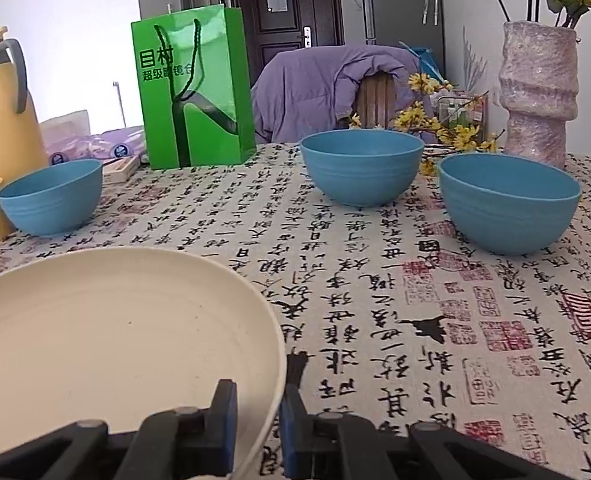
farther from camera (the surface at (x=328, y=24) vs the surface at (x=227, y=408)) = the surface at (x=328, y=24)
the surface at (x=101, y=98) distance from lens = 2.8 m
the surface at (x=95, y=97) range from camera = 2.8 m
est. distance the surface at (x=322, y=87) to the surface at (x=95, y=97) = 2.2 m
